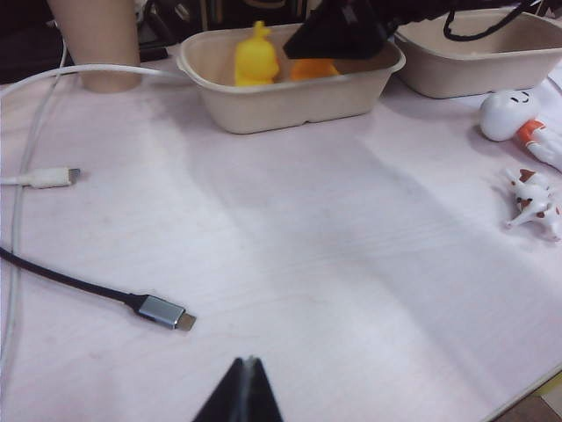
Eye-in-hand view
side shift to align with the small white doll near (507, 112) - 18cm to the right
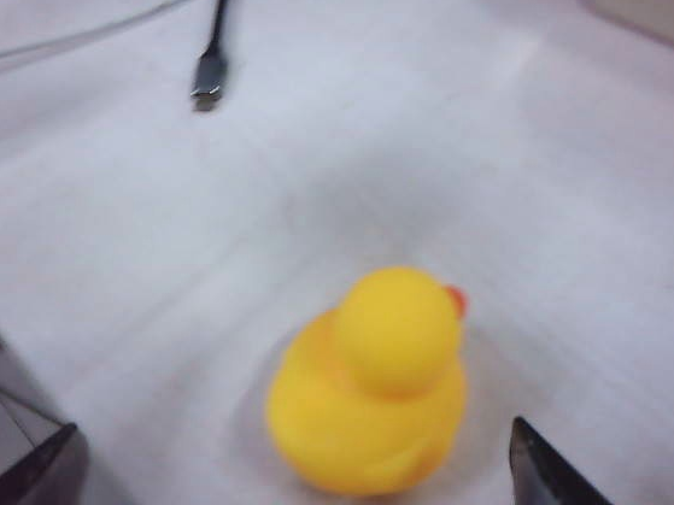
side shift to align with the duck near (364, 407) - 1cm to the right
